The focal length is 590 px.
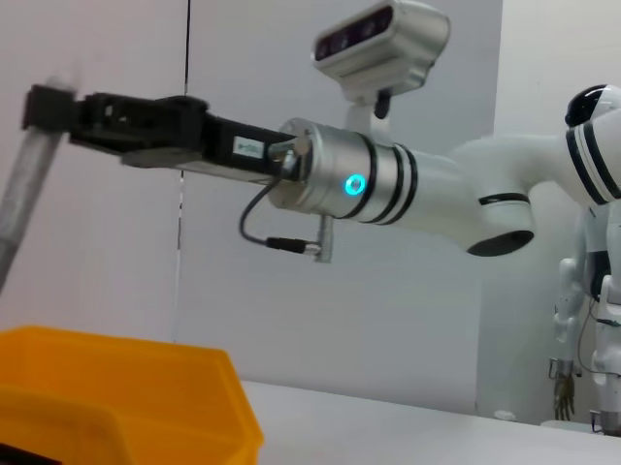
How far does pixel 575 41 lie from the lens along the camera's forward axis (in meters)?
2.40

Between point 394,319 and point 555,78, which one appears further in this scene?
point 555,78

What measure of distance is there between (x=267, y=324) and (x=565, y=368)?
177.9 centimetres

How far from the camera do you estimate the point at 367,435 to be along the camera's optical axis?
2.001 ft

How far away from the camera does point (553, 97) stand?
94.74 inches

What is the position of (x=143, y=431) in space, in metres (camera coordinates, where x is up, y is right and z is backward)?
(-0.150, -0.122, -0.452)

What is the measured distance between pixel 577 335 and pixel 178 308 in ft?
5.83

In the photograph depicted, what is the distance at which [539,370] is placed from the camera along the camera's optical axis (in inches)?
91.70

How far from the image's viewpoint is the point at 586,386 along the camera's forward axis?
7.187 ft

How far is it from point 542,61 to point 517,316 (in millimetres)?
1039

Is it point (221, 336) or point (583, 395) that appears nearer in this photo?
point (221, 336)

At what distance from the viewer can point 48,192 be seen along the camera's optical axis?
570mm

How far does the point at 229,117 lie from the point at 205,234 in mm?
160

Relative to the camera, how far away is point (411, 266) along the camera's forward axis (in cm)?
72.8

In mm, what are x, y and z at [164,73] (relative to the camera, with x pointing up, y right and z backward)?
(204, -175, -747)

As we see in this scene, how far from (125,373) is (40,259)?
0.18 metres

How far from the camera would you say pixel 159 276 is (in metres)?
0.77

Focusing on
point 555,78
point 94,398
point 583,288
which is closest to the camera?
point 94,398

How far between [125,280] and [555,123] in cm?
215.4

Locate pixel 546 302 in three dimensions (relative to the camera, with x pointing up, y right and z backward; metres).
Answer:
(-0.265, 0.942, -2.313)

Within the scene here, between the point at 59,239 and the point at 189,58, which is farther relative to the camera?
the point at 189,58

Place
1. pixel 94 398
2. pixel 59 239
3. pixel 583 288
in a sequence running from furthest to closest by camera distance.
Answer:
pixel 583 288, pixel 59 239, pixel 94 398

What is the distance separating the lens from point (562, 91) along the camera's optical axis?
2399 millimetres
